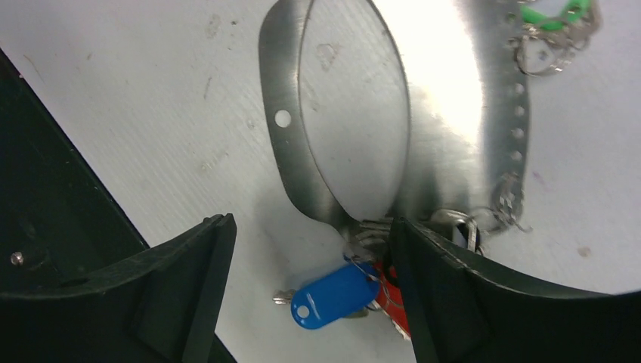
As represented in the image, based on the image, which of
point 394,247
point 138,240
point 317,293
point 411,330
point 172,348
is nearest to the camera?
point 172,348

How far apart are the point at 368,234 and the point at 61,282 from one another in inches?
7.70

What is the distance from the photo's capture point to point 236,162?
17.4cm

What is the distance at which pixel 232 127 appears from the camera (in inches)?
6.72

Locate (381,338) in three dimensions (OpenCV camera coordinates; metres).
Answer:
(0.035, 0.087, 0.180)

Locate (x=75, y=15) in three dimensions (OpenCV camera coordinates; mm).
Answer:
(-129, -88, 173)

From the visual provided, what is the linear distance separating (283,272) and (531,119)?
14.5cm

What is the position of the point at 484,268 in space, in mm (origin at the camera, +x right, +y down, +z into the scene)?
(43, 22, 84)

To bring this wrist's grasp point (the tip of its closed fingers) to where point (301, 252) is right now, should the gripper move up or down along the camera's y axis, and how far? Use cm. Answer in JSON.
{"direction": "down", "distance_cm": 2.0}

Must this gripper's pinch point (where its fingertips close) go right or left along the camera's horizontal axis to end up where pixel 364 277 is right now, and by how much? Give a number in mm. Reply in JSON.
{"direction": "right", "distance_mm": 27}

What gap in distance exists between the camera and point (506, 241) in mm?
160

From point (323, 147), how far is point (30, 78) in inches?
6.76

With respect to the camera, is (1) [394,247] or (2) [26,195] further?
(2) [26,195]

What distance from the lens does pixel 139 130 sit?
0.588 feet

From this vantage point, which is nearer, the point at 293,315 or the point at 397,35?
the point at 397,35

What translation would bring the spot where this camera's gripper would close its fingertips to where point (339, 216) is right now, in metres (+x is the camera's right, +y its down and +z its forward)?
(0.014, 0.000, 0.021)

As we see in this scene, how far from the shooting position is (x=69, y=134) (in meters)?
0.186

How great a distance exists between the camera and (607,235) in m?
0.152

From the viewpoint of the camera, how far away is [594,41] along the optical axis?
0.138 m

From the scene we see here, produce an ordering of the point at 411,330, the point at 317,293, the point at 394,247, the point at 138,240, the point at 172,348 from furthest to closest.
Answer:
the point at 138,240 → the point at 317,293 → the point at 394,247 → the point at 411,330 → the point at 172,348

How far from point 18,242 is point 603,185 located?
32.6 cm

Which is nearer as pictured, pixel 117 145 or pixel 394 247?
pixel 394 247

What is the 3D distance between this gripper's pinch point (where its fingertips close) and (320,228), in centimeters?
2.6

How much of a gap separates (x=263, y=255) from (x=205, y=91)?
9.3 centimetres

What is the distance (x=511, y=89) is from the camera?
147 millimetres

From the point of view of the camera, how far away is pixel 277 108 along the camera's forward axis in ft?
0.542

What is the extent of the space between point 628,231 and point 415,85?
0.120 metres
